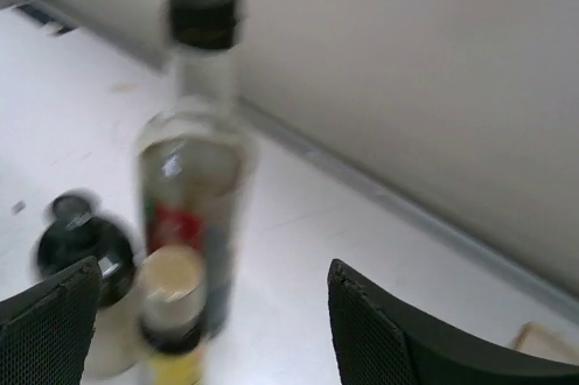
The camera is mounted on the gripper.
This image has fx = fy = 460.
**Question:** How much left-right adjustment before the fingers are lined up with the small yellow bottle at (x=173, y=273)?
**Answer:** Left by 2.0 cm

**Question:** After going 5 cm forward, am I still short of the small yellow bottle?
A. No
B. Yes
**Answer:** A

